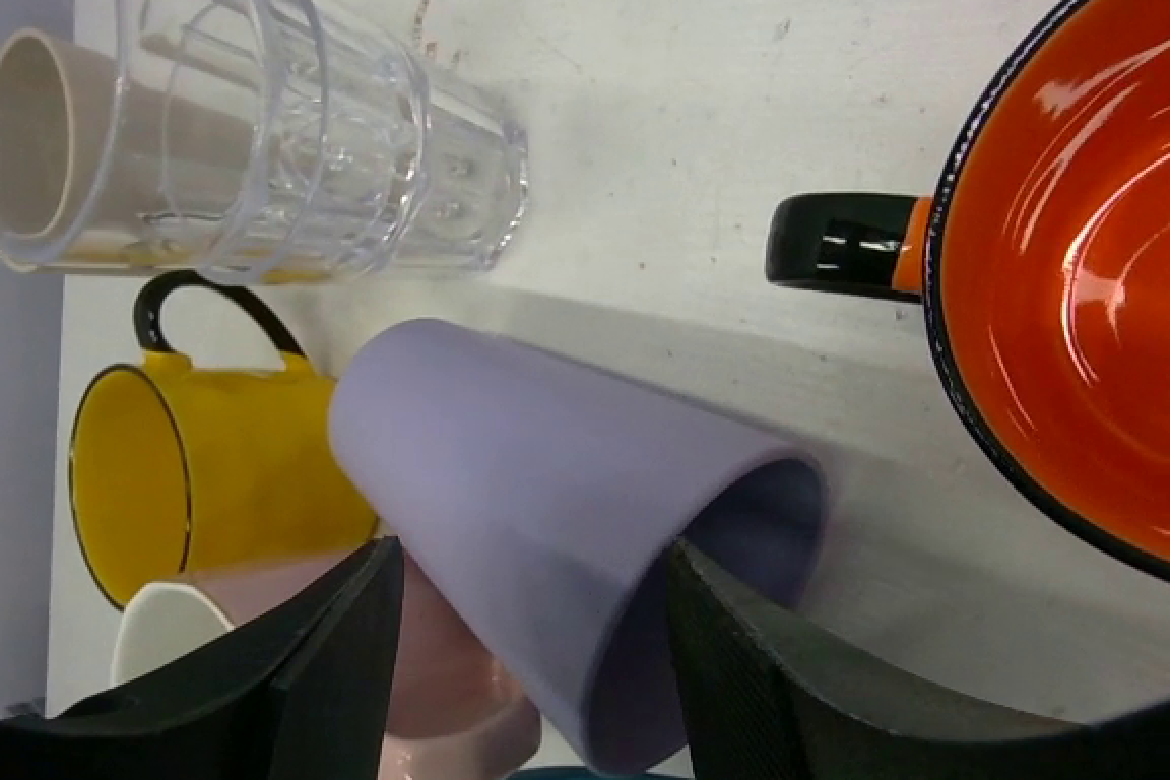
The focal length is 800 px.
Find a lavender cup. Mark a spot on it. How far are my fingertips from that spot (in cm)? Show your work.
Where the fingertips would meet: pixel (528, 545), depth ≈ 14.9 cm
Lavender cup: pixel (539, 506), depth ≈ 17.5 cm
Forward = object depth - fingertip depth = 17.5 - 14.9 = 2.6 cm
Right of the fingertips ≈ 0.2 cm
Down from the fingertips ≈ -0.5 cm
Total distance = sqrt(forward^2 + right^2 + down^2) = sqrt(2.6^2 + 0.2^2 + (-0.5)^2) = 2.7 cm
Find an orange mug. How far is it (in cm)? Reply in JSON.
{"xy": [1069, 297], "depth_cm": 16.2}
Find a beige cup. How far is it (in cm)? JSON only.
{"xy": [43, 133], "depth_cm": 20.5}
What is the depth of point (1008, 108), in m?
0.11
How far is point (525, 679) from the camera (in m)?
0.17
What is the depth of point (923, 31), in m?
0.19
